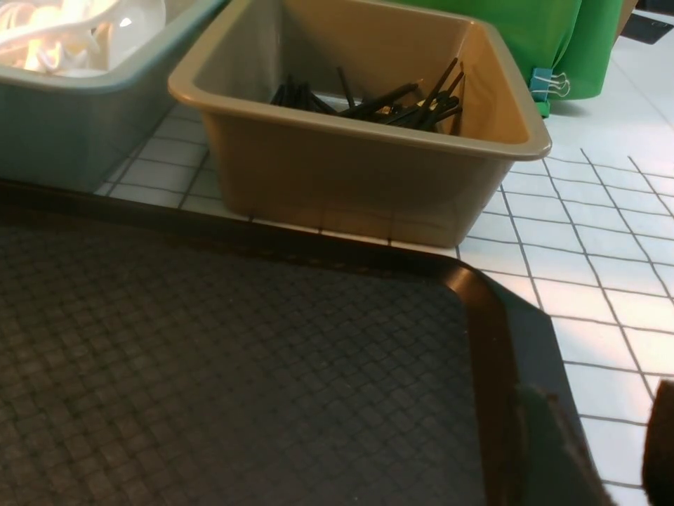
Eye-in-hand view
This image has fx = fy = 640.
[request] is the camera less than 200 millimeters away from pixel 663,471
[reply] yes
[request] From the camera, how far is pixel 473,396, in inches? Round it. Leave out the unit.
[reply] 12
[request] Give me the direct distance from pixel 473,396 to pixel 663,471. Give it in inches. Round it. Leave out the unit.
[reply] 8
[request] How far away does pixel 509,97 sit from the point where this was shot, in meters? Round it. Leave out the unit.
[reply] 0.45
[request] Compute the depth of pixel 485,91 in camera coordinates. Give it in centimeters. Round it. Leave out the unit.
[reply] 52
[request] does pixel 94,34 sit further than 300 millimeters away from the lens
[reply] yes
